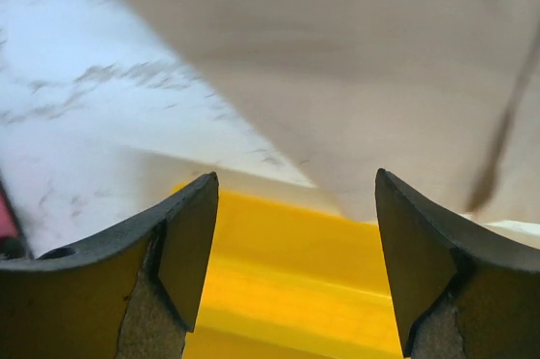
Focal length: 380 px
Q1. I need to know whether the tan cloth located at (371,24) is less than 4 cm from the hand's fingertips. Answer in JSON.
A1. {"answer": false}

